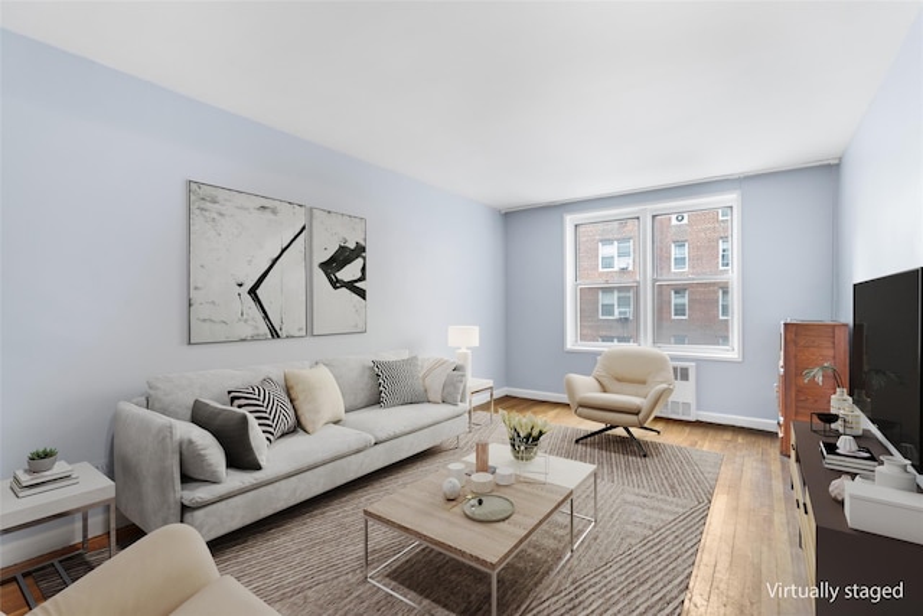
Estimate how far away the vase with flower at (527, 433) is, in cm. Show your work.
Endpoints: (525, 414), (525, 461)
Actual size ≈ 27.3 cm
Size in the image = 461 - 414 = 47 px
Focal length ≈ 430 px
Distance = focal length · actual size / size in the image = 430 · 27.3 / 47 = 249.8 cm
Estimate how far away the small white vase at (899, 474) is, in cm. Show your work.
Endpoints: (874, 476), (915, 476)
Actual size ≈ 15.8 cm
Size in the image = 915 - 874 = 41 px
Distance = focal length · actual size / size in the image = 430 · 15.8 / 41 = 165.7 cm
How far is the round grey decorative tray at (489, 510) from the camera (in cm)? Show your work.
Endpoints: (462, 508), (515, 508)
Actual size ≈ 23.7 cm
Size in the image = 515 - 462 = 53 px
Distance = focal length · actual size / size in the image = 430 · 23.7 / 53 = 192.3 cm
